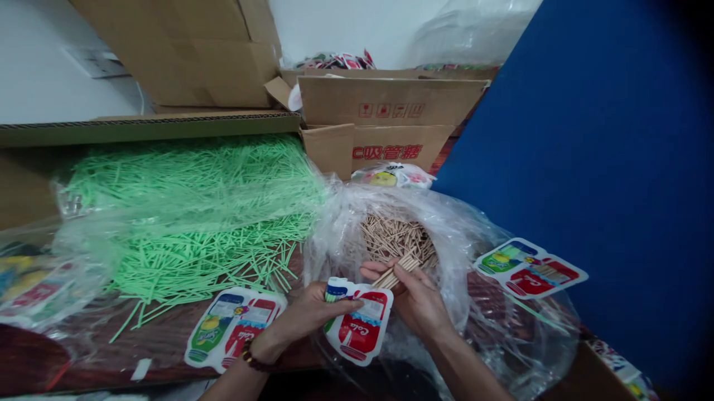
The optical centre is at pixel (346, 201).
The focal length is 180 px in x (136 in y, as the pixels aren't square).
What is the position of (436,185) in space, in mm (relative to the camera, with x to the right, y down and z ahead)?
(300, -71, 582)

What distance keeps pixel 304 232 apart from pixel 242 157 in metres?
0.308

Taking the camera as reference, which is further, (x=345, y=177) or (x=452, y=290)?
(x=345, y=177)

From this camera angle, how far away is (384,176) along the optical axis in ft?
1.836

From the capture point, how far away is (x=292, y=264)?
1.380 feet

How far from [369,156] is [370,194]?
24.8cm

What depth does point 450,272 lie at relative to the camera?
1.211 ft

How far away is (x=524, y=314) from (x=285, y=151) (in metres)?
0.722

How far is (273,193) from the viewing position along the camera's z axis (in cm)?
41.8

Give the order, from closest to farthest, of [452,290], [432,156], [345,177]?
[452,290] → [345,177] → [432,156]

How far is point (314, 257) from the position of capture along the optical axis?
39.6cm

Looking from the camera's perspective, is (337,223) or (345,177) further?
(345,177)

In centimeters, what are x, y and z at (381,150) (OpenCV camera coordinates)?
(12.4, -23.6, 61.0)

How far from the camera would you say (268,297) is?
358mm

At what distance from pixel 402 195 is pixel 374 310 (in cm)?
30.6

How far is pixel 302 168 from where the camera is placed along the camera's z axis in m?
0.473

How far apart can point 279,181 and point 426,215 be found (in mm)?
372

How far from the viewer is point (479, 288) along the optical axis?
387 mm

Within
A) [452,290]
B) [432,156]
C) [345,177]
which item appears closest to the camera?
[452,290]

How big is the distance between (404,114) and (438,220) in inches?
15.69

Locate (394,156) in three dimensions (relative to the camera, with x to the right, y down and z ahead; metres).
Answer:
(0.178, -0.219, 0.643)

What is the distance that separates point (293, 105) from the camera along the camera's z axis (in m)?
0.474

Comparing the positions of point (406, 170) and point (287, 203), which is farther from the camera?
point (406, 170)
